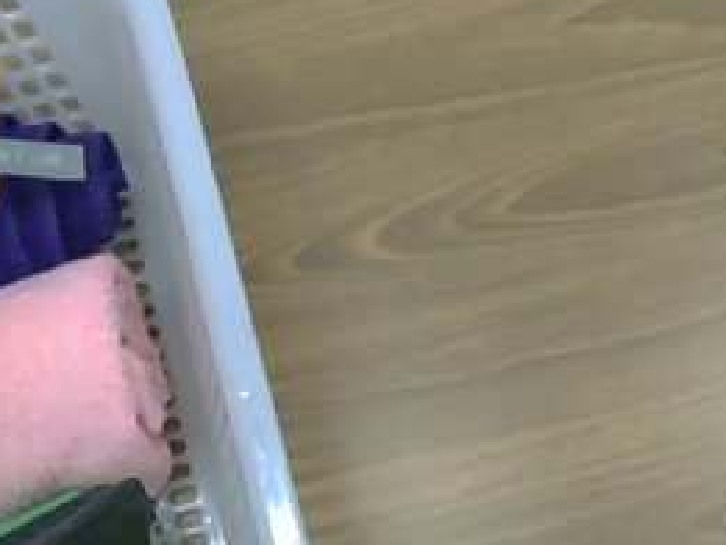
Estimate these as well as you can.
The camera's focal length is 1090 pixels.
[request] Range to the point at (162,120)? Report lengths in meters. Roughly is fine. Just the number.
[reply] 0.36
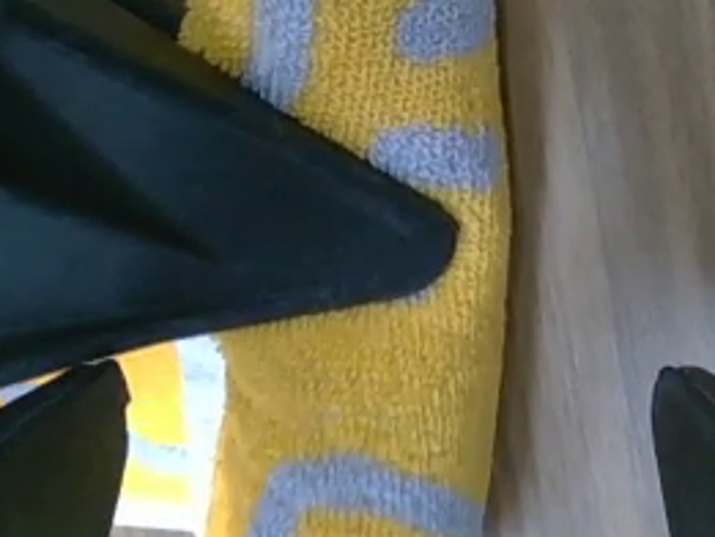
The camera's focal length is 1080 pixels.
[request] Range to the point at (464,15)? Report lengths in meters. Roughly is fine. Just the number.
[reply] 0.15
